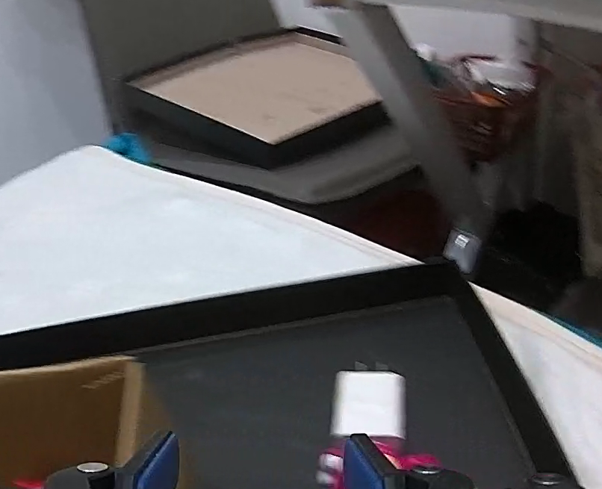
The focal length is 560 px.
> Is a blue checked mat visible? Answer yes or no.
no
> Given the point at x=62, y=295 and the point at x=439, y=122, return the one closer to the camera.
the point at x=62, y=295
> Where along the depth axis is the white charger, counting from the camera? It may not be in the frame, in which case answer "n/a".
roughly 29.3 centimetres
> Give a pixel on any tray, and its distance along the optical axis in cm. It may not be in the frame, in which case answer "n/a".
x=491, y=340, 32.4 centimetres
